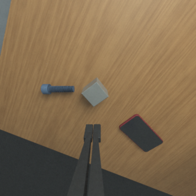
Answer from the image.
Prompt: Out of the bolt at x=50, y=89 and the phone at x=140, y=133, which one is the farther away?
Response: From the camera's viewpoint, the farther of the bolt at x=50, y=89 and the phone at x=140, y=133 is the phone.

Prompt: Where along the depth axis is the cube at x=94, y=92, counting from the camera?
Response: The depth of the cube at x=94, y=92 is 228 millimeters.

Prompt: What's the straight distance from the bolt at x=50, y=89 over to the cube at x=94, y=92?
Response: A string stretched from the bolt at x=50, y=89 to the cube at x=94, y=92 would measure 105 millimeters.

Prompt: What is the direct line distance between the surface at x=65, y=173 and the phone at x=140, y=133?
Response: The vector from the surface at x=65, y=173 to the phone at x=140, y=133 has a length of 1617 millimeters.

